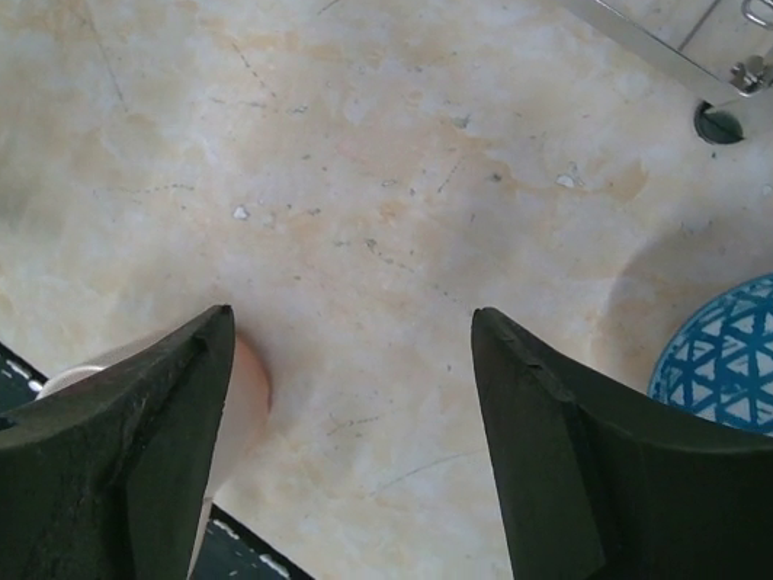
How far away from the viewer does the blue patterned bowl at (x=753, y=348) sit?
Options: 24.5 cm | 125.9 cm | 42.3 cm | 72.9 cm
24.5 cm
Side of the blue patterned bowl at (x=753, y=348) with respect to the end effector: left or right?
Options: left | right
right
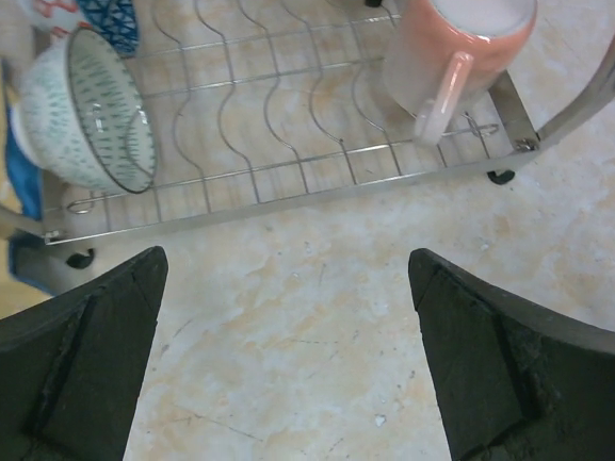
How far away from the viewer does the pale pink mug at (x=462, y=30) sit?
Options: 51.0 cm | 26.0 cm
26.0 cm
Side of the grey-green bowl at (x=90, y=111) with respect to the end effector: left or right?
Options: right | left
left
